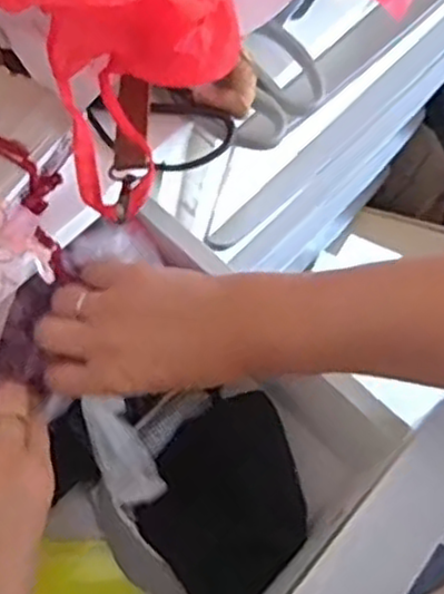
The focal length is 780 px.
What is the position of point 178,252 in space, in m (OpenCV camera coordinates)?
(-0.031, -0.031, 0.534)

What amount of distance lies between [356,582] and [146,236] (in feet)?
0.797

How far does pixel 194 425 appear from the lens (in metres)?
0.532

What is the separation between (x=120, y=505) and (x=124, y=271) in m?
0.145

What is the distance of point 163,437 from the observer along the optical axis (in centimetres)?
52.0

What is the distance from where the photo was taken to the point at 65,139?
411mm

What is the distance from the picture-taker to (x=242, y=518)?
52.9 centimetres

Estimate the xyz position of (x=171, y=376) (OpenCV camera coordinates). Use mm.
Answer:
(-30, 43, 456)

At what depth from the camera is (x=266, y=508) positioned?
533 mm

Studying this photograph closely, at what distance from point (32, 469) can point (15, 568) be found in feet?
0.164

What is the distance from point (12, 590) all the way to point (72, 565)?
0.119 meters

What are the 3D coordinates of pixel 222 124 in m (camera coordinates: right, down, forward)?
(0.000, -0.107, 0.476)

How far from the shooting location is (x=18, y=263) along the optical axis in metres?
0.395

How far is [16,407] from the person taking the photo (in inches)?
17.83

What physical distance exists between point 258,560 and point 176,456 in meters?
0.079

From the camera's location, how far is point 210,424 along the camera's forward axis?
0.537 meters

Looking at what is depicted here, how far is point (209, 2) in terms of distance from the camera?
353 mm
